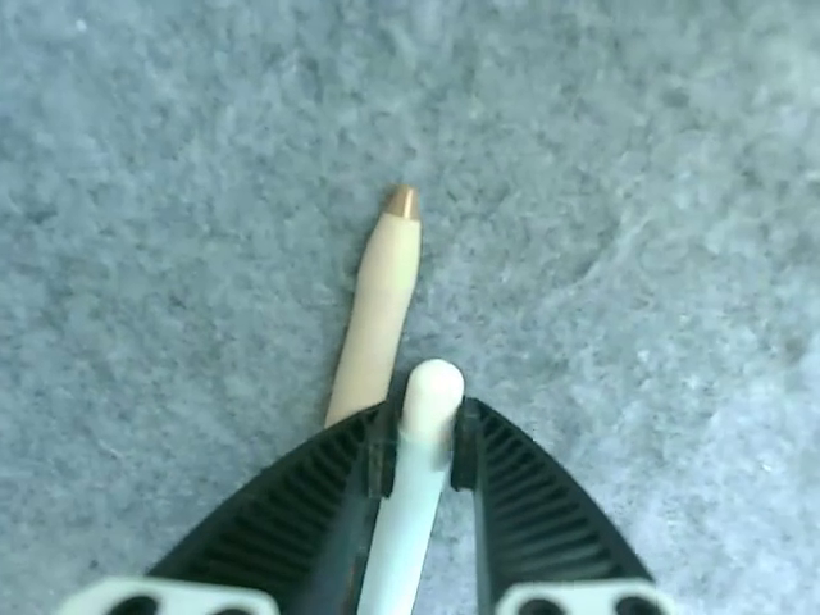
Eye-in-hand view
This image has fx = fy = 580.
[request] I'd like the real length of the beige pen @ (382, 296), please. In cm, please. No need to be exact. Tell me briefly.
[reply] Best guess, 5cm.
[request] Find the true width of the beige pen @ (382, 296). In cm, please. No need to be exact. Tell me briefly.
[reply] Best guess: 1cm.
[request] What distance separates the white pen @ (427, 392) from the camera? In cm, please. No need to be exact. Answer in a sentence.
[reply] That's 11cm.
